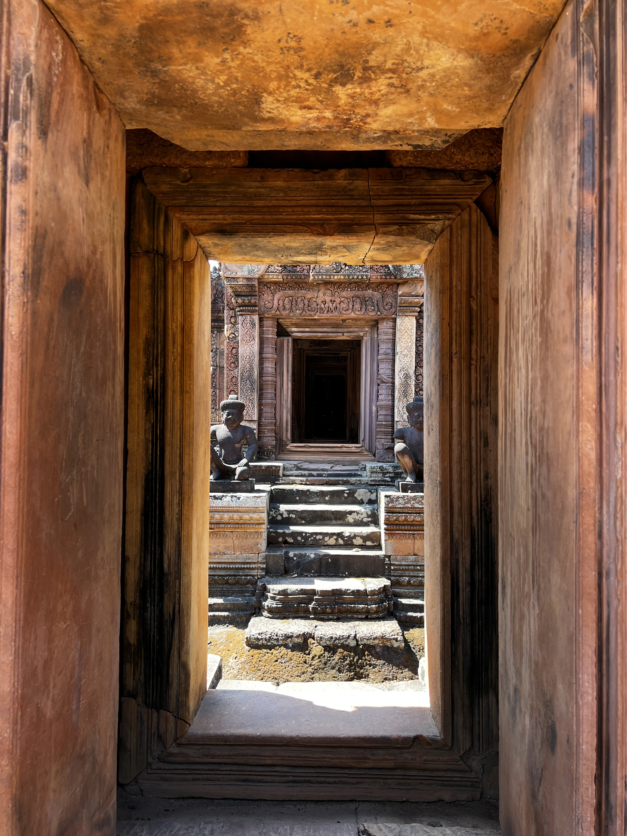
The stone floor slab near 311,716 sits 6.9 feet from the camera.
